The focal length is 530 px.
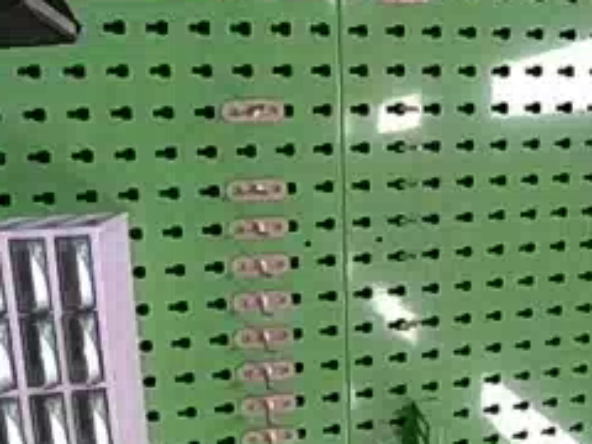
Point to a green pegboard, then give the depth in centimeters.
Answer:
[183, 92], 67.4 centimeters

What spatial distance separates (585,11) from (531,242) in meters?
0.329

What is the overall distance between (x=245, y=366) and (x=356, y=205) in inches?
10.43

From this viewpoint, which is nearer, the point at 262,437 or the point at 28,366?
the point at 28,366

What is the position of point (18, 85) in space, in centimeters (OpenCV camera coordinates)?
(-32.3, -15.9, 65.1)

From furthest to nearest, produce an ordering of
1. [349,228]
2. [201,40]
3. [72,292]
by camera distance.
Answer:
1. [349,228]
2. [201,40]
3. [72,292]

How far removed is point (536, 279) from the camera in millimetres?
759

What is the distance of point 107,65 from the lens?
0.659m

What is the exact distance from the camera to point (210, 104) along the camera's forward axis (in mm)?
676

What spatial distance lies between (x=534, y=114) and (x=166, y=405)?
644 mm

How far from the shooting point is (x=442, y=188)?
726 millimetres

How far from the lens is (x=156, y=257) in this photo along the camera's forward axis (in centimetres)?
69.4

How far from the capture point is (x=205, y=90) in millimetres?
676

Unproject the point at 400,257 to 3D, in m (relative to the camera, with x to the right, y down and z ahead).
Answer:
(0.150, 0.051, 0.747)

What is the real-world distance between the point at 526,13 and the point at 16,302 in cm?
70.8

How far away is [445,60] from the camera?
0.705 m

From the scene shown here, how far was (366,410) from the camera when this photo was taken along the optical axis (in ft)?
2.470
